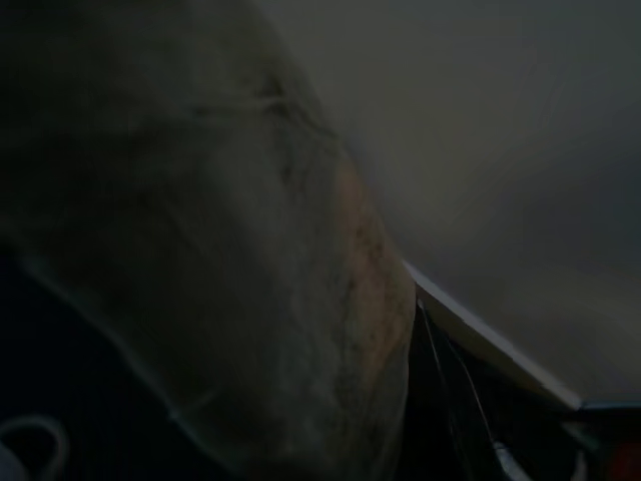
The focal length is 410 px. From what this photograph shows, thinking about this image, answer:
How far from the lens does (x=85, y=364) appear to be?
0.237ft

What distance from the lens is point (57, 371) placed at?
0.07 meters

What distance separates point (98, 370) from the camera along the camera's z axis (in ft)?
0.24

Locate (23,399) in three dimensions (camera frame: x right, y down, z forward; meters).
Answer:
(-0.044, 0.024, 0.060)

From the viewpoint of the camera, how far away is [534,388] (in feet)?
2.15

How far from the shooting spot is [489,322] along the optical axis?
62.1 cm

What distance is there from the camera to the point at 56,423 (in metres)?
0.06

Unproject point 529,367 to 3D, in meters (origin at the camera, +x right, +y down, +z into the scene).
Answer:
(0.320, 0.200, 0.631)

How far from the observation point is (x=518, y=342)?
0.61 m

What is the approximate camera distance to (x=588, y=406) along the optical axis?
607 mm

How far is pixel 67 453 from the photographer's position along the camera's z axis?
0.06 m

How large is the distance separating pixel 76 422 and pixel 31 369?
0.45 inches

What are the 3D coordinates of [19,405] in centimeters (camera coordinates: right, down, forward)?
(-4.4, 2.4, 5.8)
